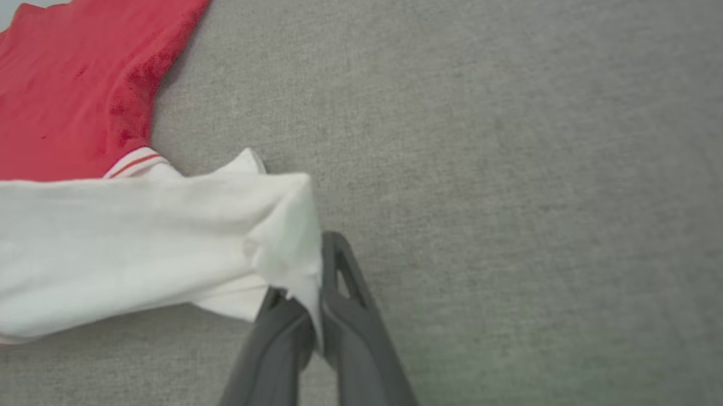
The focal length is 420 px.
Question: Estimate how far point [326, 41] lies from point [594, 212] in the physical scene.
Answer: Around 14.8 cm, point to point.

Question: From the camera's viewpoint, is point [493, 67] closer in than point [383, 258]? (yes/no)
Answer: no

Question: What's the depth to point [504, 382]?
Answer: Maybe 11.9 cm.

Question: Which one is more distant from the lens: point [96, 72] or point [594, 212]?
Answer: I'd go with point [96, 72].

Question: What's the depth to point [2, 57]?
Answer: 31.0 cm, roughly.

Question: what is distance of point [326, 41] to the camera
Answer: About 21.6 cm.

